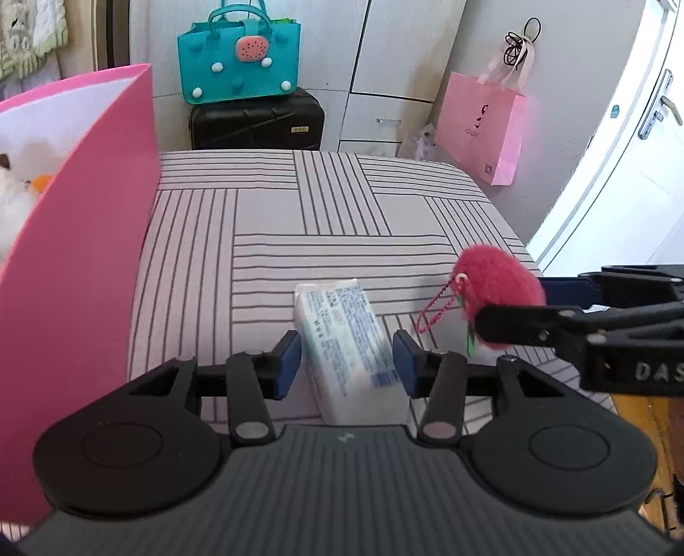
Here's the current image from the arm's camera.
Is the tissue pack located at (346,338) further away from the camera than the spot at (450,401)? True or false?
True

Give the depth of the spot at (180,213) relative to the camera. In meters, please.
Around 0.233 m

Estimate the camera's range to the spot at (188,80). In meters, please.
Around 0.607 m

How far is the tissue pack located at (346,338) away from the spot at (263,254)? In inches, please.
Around 3.9 in

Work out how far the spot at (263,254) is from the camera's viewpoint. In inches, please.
Around 8.7 in

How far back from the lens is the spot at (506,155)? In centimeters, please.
Around 71.4 cm

